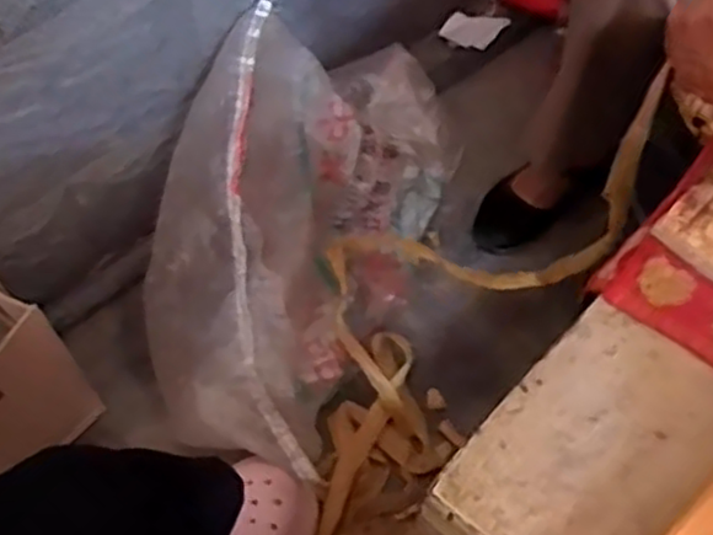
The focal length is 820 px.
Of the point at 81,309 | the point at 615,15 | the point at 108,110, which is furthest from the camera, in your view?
the point at 81,309

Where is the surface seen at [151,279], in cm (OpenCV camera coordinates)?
(-22.8, 1.2, 88.8)

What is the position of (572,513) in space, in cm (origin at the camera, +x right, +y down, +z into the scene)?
(10.7, 12.3, 42.9)

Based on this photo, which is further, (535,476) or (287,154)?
(287,154)

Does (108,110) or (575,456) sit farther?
(108,110)

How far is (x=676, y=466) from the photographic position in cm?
44.4

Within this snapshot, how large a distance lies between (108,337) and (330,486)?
0.321m

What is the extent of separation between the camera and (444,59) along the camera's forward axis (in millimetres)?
1244

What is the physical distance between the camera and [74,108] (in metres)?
0.818

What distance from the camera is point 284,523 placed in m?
0.792

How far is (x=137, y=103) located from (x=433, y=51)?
21.54 inches

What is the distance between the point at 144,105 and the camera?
89.7 cm

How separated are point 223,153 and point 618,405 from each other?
1.708ft

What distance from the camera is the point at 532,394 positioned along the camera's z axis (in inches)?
18.25

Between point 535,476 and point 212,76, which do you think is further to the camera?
point 212,76

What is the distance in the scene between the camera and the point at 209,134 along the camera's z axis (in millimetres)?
863

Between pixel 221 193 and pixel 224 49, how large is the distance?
188mm

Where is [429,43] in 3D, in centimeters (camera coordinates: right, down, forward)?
(10.9, -34.7, 126.0)

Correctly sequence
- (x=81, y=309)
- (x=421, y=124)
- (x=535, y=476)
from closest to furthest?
(x=535, y=476) → (x=81, y=309) → (x=421, y=124)

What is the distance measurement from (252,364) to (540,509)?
0.432 meters

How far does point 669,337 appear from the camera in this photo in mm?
482

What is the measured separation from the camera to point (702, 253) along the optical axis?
49.7 cm

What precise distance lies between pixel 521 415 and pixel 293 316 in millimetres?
440
